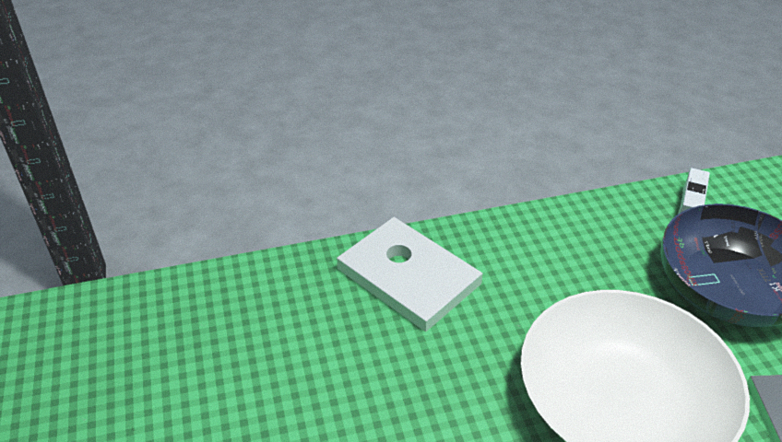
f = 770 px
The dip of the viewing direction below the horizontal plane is 43°.
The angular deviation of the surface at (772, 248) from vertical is 47°.
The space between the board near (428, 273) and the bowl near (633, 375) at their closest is 85 millimetres.
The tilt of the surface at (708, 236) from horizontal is 37°.
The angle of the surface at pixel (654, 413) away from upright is 90°.
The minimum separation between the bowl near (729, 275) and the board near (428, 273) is 172 millimetres.
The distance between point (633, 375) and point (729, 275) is 169 millimetres.
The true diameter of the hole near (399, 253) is 25 millimetres.
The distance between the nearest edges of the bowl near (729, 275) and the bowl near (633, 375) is 24 millimetres.
